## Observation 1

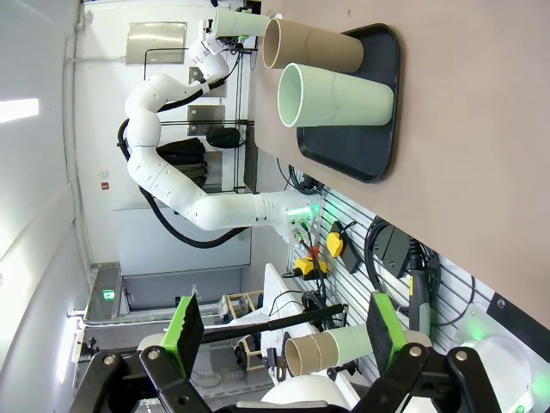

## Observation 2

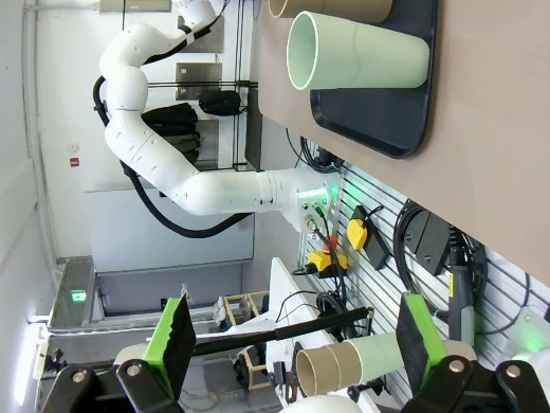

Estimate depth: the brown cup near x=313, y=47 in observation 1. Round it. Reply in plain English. Its depth is about 0.4 meters.
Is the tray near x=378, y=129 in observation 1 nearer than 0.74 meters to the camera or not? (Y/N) Y
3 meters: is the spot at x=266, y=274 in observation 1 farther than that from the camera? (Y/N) N
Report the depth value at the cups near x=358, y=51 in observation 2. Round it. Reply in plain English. 0.4 meters, roughly.
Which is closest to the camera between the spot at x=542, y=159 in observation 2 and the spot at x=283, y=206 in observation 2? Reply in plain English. The spot at x=542, y=159 in observation 2 is nearer.
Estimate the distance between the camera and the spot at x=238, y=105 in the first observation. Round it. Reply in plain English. That's 4.2 meters.
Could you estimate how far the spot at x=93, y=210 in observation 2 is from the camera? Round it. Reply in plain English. 4.0 meters or so.
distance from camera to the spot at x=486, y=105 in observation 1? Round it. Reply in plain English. Somewhere near 0.3 meters.
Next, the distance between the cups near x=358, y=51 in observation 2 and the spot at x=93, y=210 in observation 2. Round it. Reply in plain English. Approximately 4.2 meters.
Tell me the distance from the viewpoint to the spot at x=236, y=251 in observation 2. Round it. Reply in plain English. Approximately 4.7 meters.
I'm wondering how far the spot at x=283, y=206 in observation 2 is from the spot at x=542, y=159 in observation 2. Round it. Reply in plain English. I get 0.8 meters.
